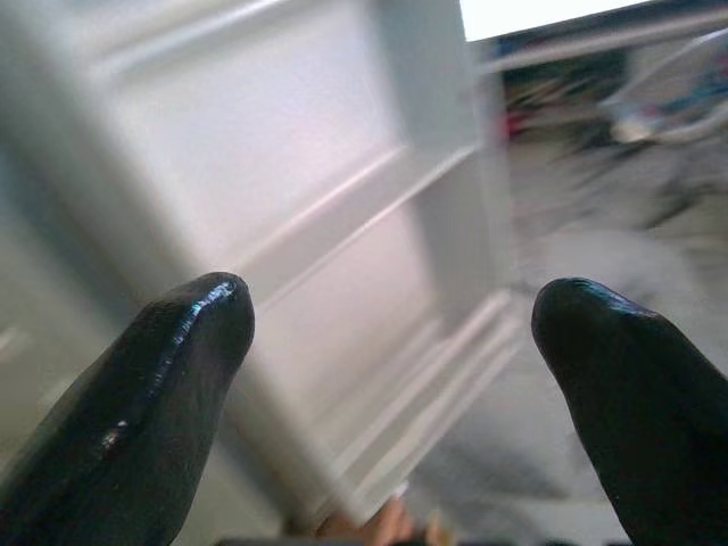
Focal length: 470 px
1. I'd like to know which is nearer the camera: the spot at pixel (555, 322) or the door shelves near (329, 216).
The spot at pixel (555, 322).
2. So is the spot at pixel (342, 47) further from the camera than 180 mm, would you say?
Yes.
3. If I'm looking through this camera, how far away is the spot at pixel (167, 380)?
~64 mm.
4. Depth-wise, the spot at pixel (420, 300) or the spot at pixel (609, 363): which comes first?
The spot at pixel (609, 363).
5. How far off is the spot at pixel (512, 470) from whoever took this picture?
~858 mm.
